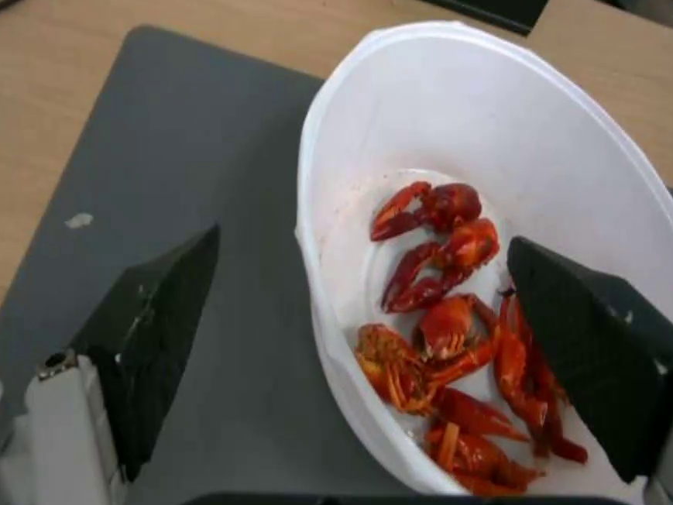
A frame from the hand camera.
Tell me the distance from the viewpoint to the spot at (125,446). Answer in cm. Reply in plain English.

Seen from the camera, the spot at (125,446) lies at a depth of 8.0 cm.

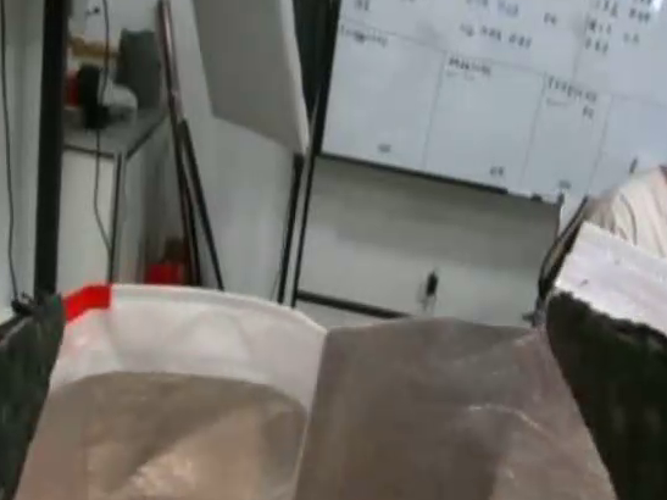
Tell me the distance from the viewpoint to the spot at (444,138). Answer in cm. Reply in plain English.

Seen from the camera, the spot at (444,138) lies at a depth of 264.3 cm.

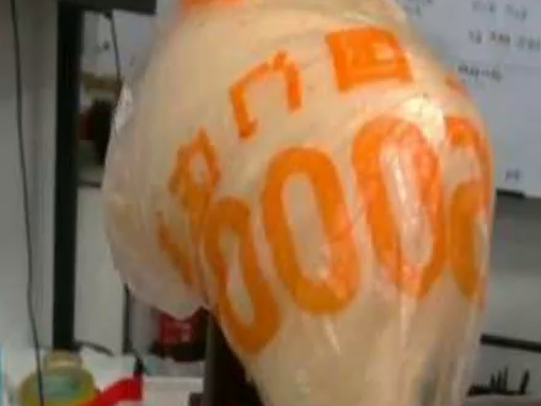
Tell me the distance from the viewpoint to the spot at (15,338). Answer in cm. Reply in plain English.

Seen from the camera, the spot at (15,338) lies at a depth of 124.5 cm.

